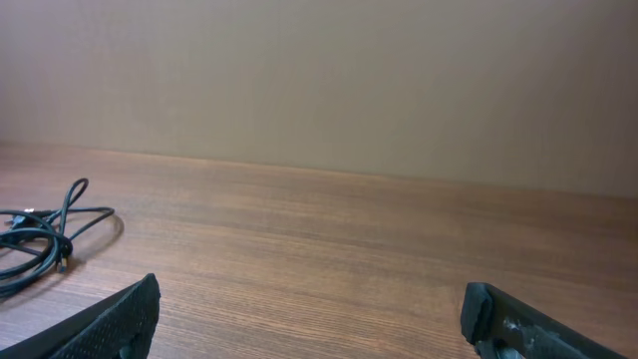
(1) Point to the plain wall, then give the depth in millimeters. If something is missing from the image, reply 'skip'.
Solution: (319, 81), 581 mm
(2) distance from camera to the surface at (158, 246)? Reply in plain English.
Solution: The camera is 414 mm from the surface at (158, 246).
